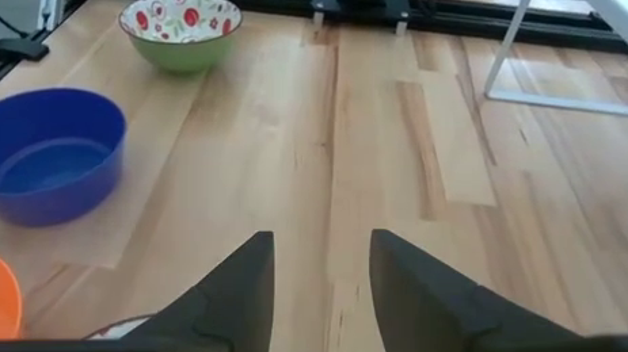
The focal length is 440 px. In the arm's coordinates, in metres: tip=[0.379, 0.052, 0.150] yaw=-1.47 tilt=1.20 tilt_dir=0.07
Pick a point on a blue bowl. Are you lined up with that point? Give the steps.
Blue bowl: pixel (33, 152)
Spot straight below the gripper: below the picture
Offset right in the picture ≈ -0.207 m
Offset up in the picture ≈ 0.211 m
Picture right, in the arm's axes = (cos(yaw), sin(yaw)) = (cos(-1.47), sin(-1.47)) = (0.101, -0.995)
Picture up, in the arm's axes = (-sin(yaw), cos(yaw)) = (0.995, 0.101)
Move = offset right * picture right + offset up * picture up = -0.207 * (0.101, -0.995) + 0.211 * (0.995, 0.101) = (0.189, 0.227) m
Goal = tip + move = (0.379, 0.052) + (0.189, 0.227) = (0.568, 0.279) m
Distance to move = sqrt(0.189^2 + 0.227^2) = 0.295 m
Lined up (within 0.02 m)? 0.295 >= 0.02, so no
